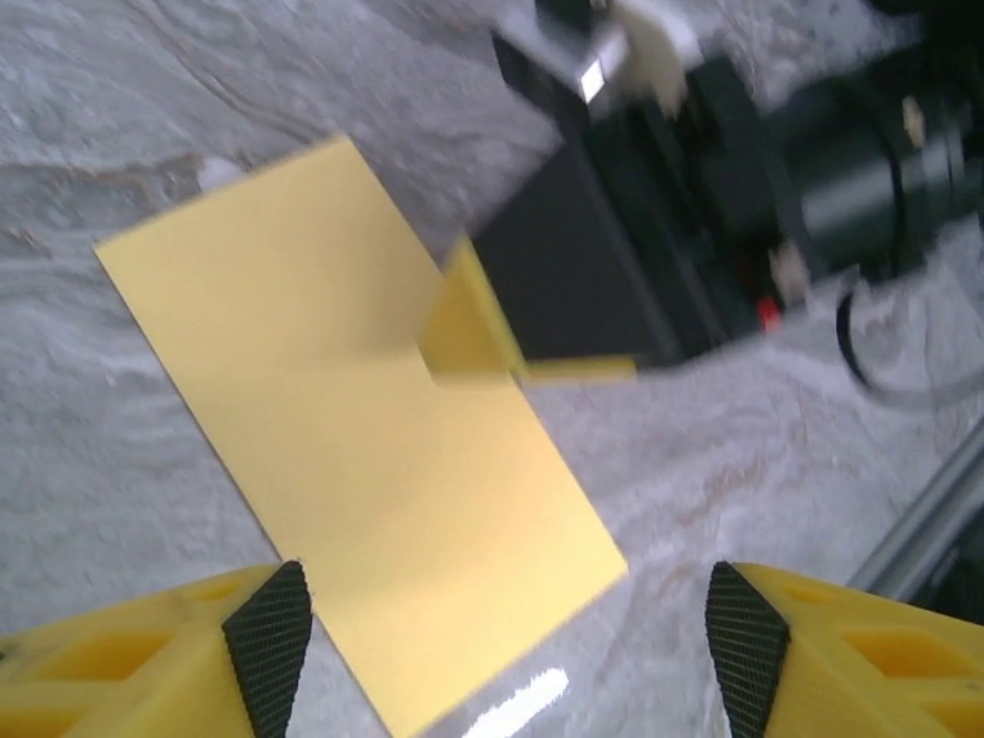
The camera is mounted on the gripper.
Query: In the approach direction, what's the distance between the fingertips and the paper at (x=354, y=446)?
Result: about 11.7 cm
Query: am I lined up on the paper to within 3.2 cm
(Y/N)
Result: N
